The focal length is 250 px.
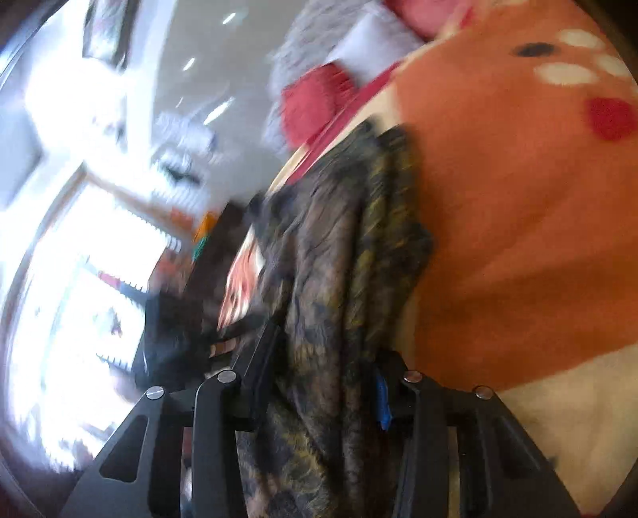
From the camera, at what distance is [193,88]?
105.0 cm

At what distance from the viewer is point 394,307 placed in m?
0.100

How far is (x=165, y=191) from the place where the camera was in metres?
1.929

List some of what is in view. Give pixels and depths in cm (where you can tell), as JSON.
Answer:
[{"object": "blanket", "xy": [518, 223], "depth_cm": 6.9}, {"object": "bright window", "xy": [80, 271]}]

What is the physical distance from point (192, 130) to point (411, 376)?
185.0 centimetres

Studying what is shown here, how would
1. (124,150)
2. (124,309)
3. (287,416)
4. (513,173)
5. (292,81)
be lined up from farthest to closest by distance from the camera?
(124,309) → (124,150) → (292,81) → (287,416) → (513,173)

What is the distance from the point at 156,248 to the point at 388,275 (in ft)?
8.820

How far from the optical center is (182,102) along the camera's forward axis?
1143 millimetres

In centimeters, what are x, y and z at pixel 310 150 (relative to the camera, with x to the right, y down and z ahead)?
(-1.6, -21.8, 41.7)

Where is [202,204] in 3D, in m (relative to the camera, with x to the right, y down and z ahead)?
(-1.083, -0.591, 2.047)

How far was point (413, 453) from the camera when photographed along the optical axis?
1.83 inches

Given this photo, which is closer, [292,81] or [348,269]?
[348,269]

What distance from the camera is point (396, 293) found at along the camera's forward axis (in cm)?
10.1

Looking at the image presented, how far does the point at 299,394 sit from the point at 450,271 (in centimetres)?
8.3

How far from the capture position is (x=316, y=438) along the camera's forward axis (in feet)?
0.270

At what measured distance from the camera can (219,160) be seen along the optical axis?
155.9 centimetres

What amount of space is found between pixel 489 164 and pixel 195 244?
7.060 feet

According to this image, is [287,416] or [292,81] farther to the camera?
[292,81]
